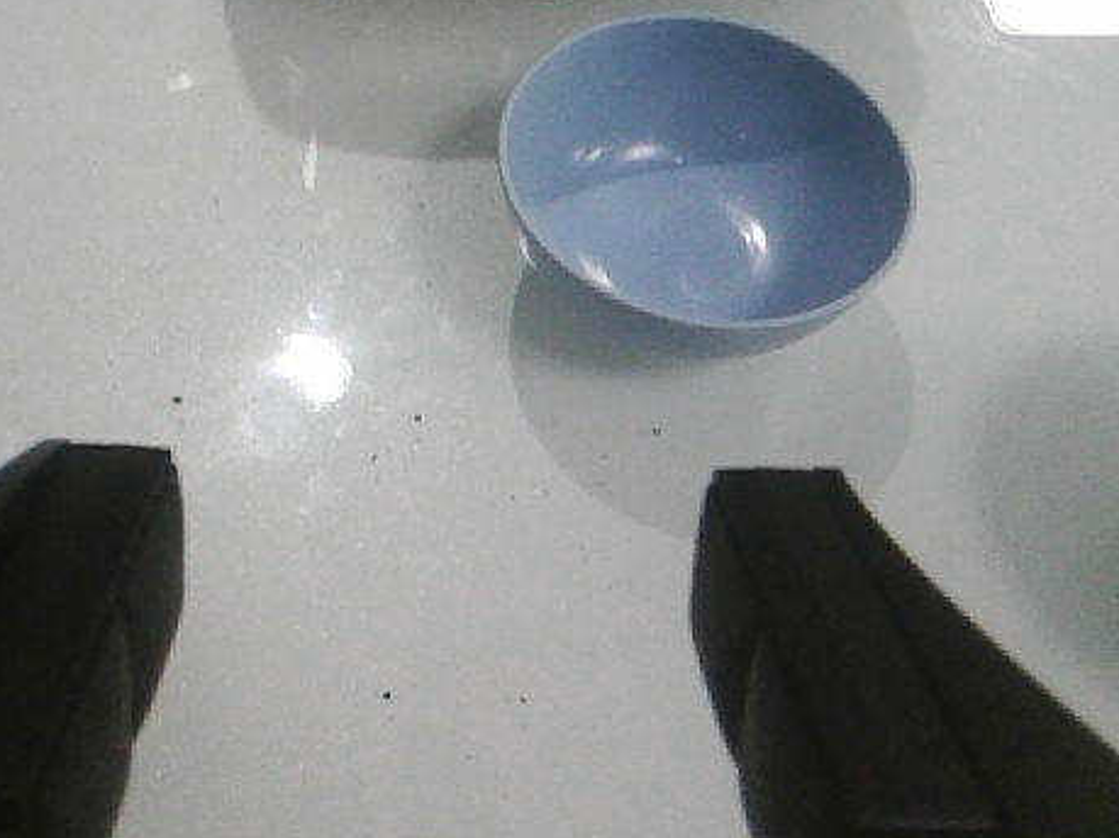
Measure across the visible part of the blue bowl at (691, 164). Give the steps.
Actual size ≈ 13.2 cm
Edge pixels: (529, 74), (881, 273)
Size in the image = sqrt((881 - 529)^2 + (273 - 74)^2) = 404 px
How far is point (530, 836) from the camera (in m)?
0.32
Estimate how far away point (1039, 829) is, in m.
0.07
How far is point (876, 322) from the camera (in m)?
0.42
